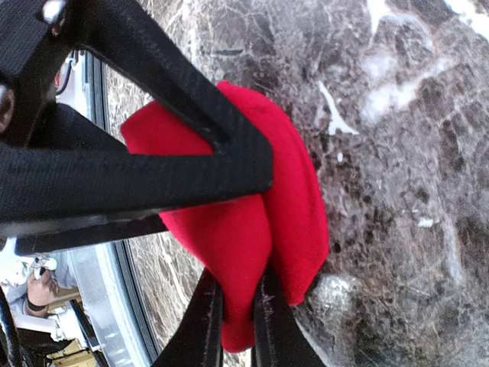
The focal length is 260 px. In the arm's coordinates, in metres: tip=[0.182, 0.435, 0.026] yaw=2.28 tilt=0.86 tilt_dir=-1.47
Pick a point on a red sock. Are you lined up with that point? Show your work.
Red sock: at (228, 235)
Where the gripper would land, going straight down: (267, 263)
Offset right in the image ≈ 0.006 m (as if seen from straight overhead; perspective puts the point's pixel left of the landing spot)
Offset up in the image ≈ 0.020 m
Image right, in the arm's axes = (cos(yaw), sin(yaw)) = (cos(2.28), sin(2.28)) = (-0.651, 0.759)
Image up, in the arm's axes = (-sin(yaw), cos(yaw)) = (-0.759, -0.651)
Move = offset right × image right + offset up × image up = 0.006 × (-0.651, 0.759) + 0.020 × (-0.759, -0.651) = (-0.019, -0.008) m
New position = tip + move = (0.182, 0.435) + (-0.019, -0.008) = (0.163, 0.427) m
Distance to move = √((-0.019)² + (-0.008)²) = 0.021 m
Lined up (within 0.02 m)? 0.021 ≥ 0.02, so no
